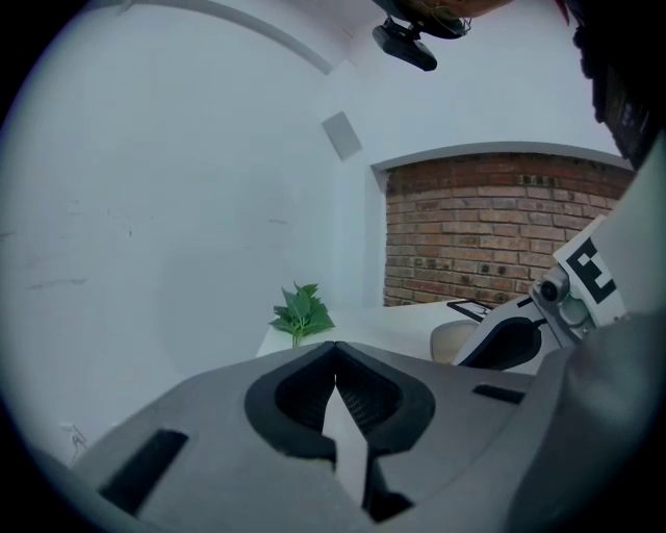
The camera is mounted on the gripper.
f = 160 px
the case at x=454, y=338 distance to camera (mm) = 257
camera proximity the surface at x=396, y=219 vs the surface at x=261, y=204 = surface at x=261, y=204
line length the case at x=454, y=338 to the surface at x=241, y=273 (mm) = 611
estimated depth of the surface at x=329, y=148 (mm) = 722
